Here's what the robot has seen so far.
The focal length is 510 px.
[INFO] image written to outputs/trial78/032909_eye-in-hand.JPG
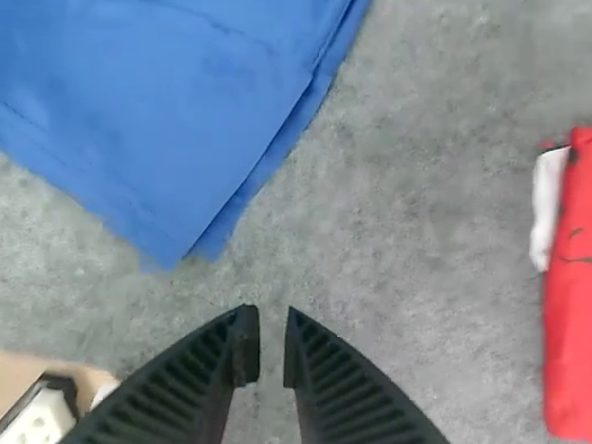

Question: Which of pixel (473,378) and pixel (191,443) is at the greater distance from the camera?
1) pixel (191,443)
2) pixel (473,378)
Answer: 2

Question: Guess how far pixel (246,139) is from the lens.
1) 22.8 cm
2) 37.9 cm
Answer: 1

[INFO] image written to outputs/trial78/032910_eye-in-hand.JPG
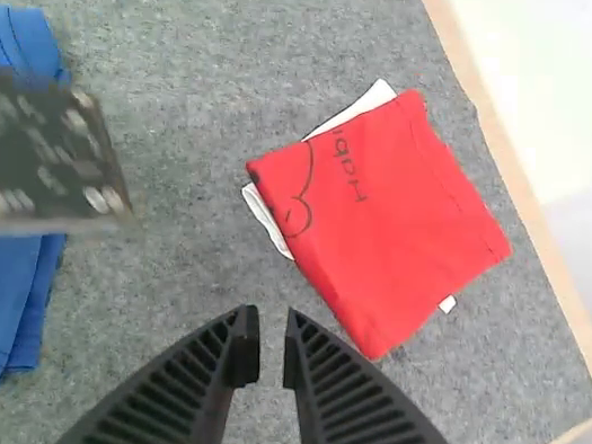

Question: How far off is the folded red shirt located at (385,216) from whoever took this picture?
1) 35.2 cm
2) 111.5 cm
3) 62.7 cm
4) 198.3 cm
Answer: 1

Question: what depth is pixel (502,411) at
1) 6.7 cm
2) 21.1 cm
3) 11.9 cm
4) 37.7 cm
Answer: 4

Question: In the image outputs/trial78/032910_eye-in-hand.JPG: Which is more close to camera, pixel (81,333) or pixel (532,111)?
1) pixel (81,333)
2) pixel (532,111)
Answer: 1

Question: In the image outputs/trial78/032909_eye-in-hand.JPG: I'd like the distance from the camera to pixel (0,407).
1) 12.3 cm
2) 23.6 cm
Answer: 2

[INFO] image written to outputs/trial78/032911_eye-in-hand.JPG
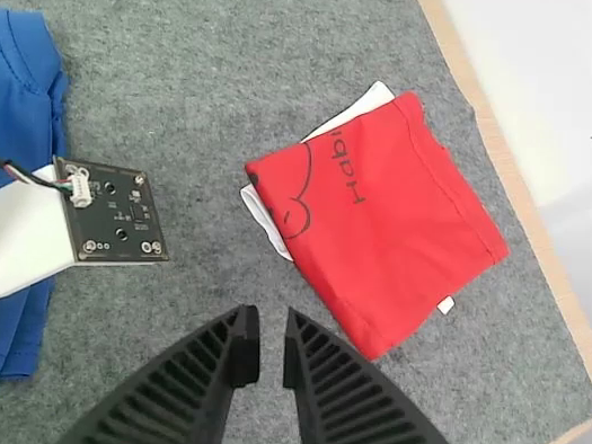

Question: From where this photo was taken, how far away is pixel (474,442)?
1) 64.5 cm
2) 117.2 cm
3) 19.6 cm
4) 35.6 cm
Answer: 4

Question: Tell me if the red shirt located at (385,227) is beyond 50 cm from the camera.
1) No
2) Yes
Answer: 1

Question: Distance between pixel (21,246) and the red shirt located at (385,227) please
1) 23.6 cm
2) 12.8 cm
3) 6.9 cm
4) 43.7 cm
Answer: 1

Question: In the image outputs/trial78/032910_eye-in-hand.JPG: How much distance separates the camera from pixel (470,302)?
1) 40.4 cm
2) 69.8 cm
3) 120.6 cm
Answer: 1

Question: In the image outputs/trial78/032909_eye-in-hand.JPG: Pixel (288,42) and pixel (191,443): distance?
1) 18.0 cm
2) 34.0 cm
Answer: 1

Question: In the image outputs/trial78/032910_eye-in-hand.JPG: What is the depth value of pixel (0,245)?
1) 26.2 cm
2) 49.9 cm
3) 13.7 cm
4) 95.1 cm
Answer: 1

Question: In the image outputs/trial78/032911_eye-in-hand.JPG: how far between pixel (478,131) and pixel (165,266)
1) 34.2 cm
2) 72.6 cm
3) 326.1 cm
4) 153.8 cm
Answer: 1

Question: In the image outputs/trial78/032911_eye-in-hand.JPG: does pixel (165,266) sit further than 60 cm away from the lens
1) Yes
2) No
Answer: 2

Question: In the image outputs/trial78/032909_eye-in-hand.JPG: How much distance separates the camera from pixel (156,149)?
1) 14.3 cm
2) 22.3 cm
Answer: 2

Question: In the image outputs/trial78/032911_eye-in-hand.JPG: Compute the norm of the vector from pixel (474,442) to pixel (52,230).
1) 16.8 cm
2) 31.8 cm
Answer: 2

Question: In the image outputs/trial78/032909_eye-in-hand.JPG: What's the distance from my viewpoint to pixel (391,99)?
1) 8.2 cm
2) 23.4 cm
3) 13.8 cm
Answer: 2

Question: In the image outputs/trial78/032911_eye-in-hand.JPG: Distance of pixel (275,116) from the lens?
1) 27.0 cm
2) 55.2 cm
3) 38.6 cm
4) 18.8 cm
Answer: 3

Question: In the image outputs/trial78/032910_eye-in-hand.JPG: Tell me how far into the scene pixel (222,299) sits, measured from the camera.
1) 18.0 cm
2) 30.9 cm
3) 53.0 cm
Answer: 2

